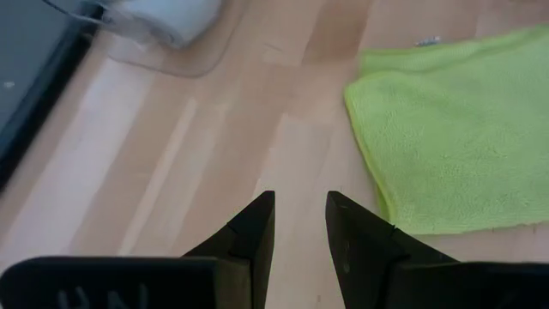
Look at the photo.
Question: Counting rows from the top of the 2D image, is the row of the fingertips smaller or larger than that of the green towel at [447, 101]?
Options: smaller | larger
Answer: larger

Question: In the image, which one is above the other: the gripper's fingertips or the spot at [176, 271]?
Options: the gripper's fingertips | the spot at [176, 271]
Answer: the gripper's fingertips

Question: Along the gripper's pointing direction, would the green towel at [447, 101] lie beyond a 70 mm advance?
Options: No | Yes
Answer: Yes

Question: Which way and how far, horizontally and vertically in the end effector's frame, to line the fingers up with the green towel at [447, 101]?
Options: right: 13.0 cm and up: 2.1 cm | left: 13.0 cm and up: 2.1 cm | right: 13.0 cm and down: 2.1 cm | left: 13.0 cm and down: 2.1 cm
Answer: right: 13.0 cm and up: 2.1 cm

